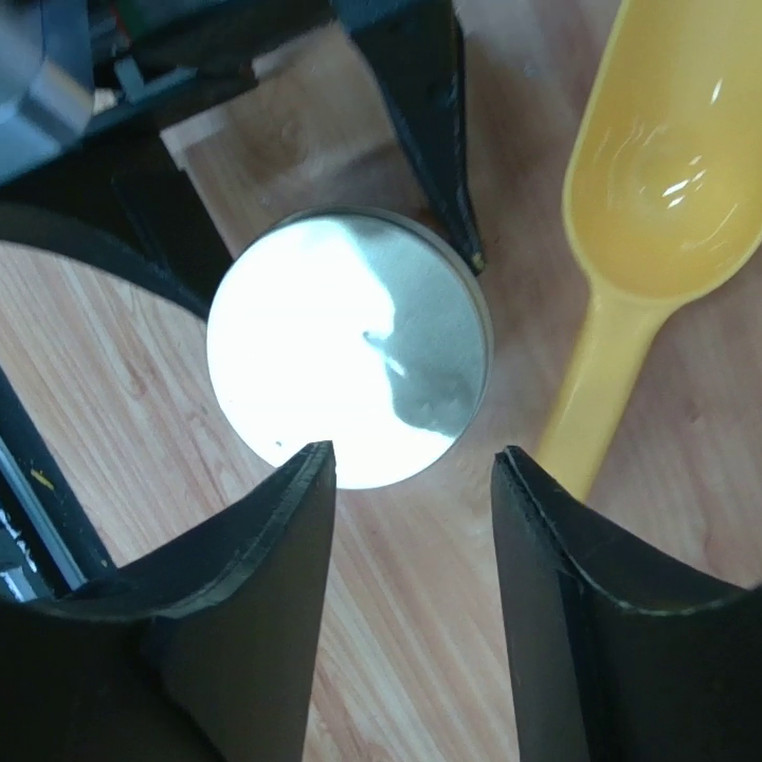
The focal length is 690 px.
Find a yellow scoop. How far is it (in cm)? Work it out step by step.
Position in the image: (720, 67)
Edges: (567, 174), (747, 259)
Apparent size = √((747 − 567)² + (259 − 174)²) = 199 px
Actual size ≈ 5.7 cm
Distance from the camera = focal length × actual size / apparent size = 690 × 5.7 / 199 = 19.8 cm
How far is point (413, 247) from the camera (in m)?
0.18
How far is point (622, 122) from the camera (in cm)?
19.9
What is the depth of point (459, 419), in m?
0.19
